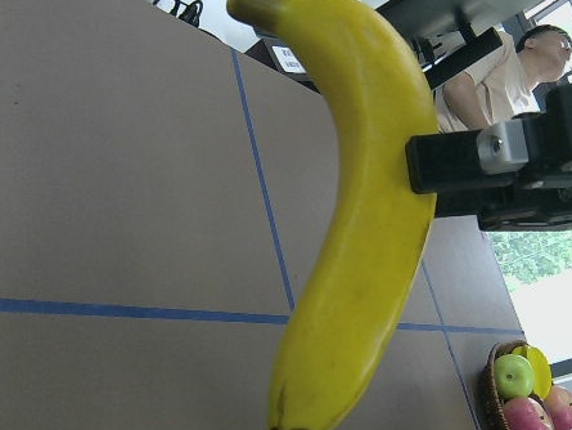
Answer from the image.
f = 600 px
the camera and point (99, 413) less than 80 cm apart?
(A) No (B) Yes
(B)
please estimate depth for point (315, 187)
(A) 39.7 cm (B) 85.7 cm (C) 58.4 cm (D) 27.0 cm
(B)
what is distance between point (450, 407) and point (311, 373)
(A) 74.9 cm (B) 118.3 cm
(A)
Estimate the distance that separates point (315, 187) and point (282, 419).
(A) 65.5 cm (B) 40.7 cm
(A)
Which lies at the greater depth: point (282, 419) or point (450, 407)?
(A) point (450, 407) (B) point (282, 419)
(A)
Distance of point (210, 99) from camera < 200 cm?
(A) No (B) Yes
(B)
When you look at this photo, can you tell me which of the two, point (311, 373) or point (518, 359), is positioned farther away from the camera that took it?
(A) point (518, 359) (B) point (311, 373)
(A)
